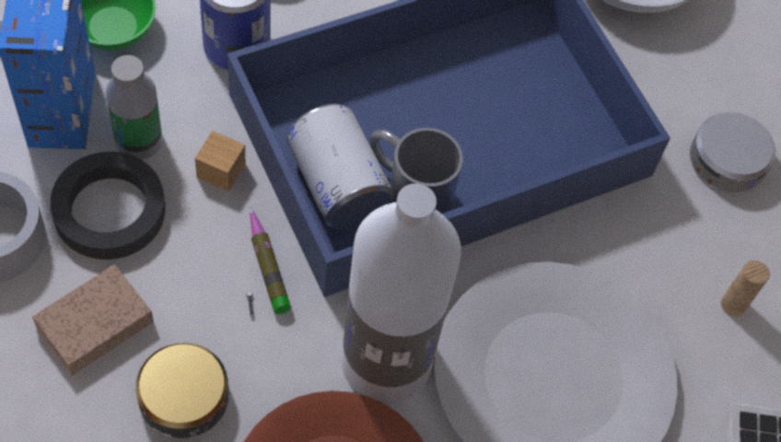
Confirm or deny: the bottle at (x=134, y=109) is wider than 0.1 metres.
No
